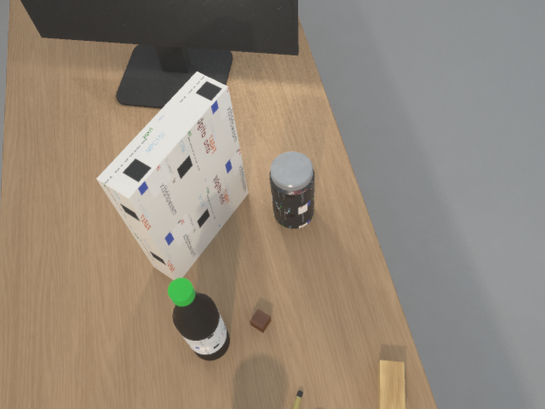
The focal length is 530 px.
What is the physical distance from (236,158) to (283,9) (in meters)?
0.28

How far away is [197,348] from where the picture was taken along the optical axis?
751 millimetres

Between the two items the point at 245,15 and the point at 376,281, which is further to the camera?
the point at 245,15

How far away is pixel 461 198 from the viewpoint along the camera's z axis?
5.385 feet

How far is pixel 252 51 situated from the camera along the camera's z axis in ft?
3.27

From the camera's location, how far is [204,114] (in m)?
0.69

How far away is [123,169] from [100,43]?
0.63 m

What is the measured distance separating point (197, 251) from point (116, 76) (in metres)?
0.47

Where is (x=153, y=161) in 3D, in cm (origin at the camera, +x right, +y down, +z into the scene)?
(-14.8, -5.3, 65.5)

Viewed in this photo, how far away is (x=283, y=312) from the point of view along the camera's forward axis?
33.20 inches

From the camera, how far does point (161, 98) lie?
3.489 ft

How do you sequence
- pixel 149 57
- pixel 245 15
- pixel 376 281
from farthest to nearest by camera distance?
pixel 149 57, pixel 245 15, pixel 376 281

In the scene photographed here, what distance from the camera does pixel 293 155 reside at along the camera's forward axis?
81.9 cm

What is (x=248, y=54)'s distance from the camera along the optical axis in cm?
112.1

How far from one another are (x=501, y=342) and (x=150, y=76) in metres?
1.12

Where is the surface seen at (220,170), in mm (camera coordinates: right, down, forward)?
(-80, -51, 810)

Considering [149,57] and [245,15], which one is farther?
[149,57]

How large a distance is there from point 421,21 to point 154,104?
4.407 ft

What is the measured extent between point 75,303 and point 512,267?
120.0 cm

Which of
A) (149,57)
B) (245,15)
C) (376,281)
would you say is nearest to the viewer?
(376,281)

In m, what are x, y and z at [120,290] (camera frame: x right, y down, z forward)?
(-0.253, 0.142, 0.877)

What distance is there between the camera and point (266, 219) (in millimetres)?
927

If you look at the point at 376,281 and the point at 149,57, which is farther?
the point at 149,57
